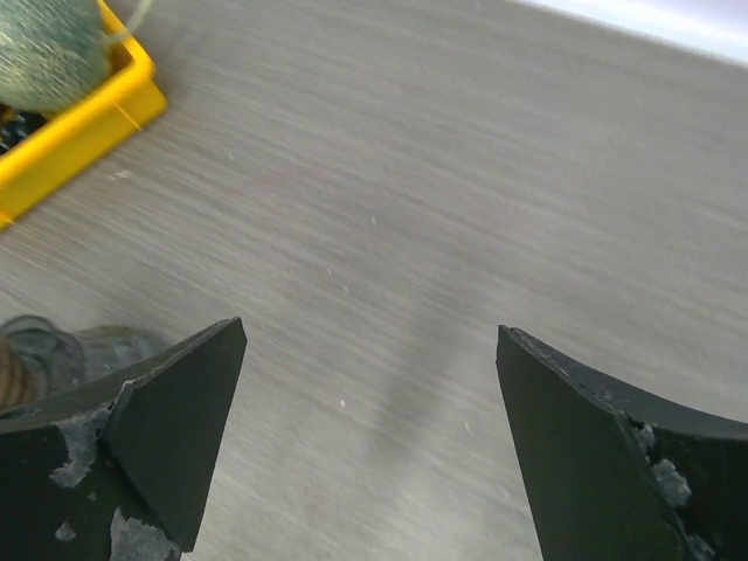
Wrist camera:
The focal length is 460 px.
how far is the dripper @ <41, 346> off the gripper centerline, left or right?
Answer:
203 mm left.
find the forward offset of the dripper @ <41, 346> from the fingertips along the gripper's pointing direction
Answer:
About 64 mm.
